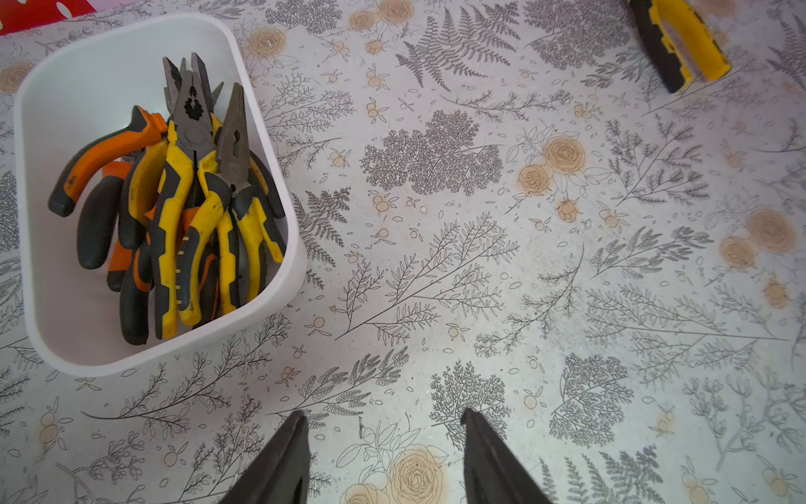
Determine the axial distance between the fingertips and the pliers at [695, 40].
Close to 11.0 inches.

Does the white box at [79, 93] appear on the left or right relative to the tool tip?
I'm going with left.

How far laterally do the gripper fingers have to travel to be aligned with the pliers at [695, 40]?
About 11.8 inches right, I think.

Does pointing the jaws straight at the pliers at [695, 40] require an upward or a downward shift in the gripper camera image?
Up, as the camera sees it.

